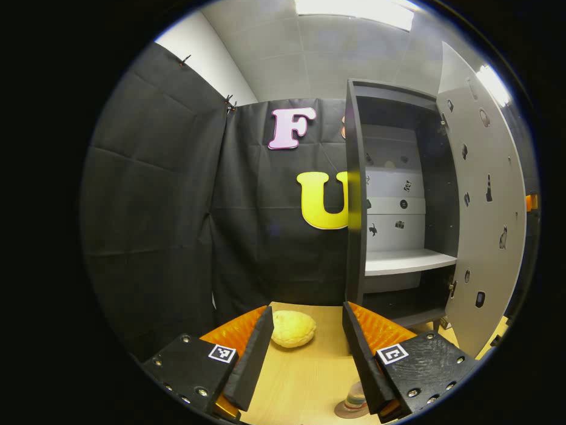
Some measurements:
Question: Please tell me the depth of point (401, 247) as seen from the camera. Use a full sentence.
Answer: The camera is separated from point (401, 247) by 73.2 centimetres.

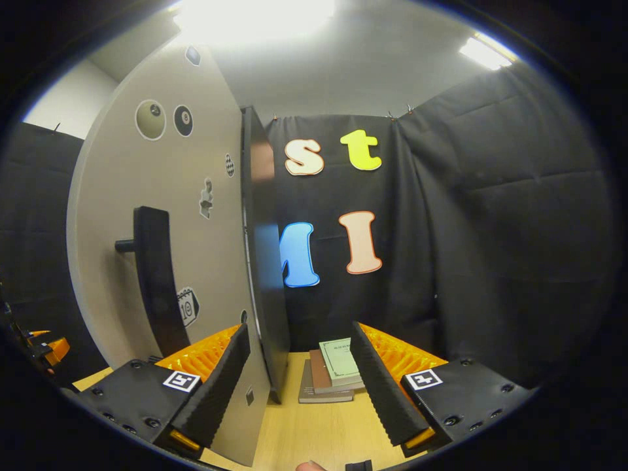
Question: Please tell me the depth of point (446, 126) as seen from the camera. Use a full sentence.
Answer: The camera is separated from point (446, 126) by 64.0 centimetres.

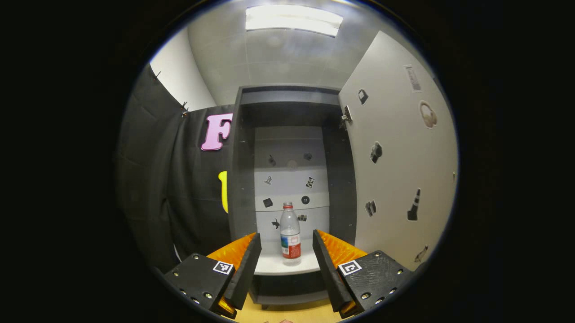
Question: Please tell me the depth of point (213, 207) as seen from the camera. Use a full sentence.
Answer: The camera is separated from point (213, 207) by 74.3 centimetres.

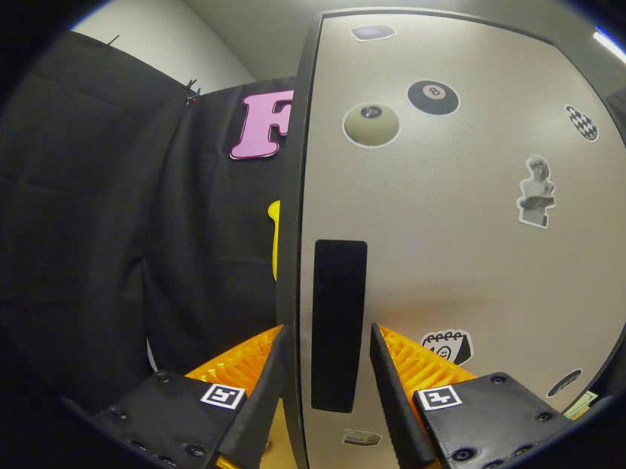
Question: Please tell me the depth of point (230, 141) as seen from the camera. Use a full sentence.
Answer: The camera is separated from point (230, 141) by 73.3 centimetres.

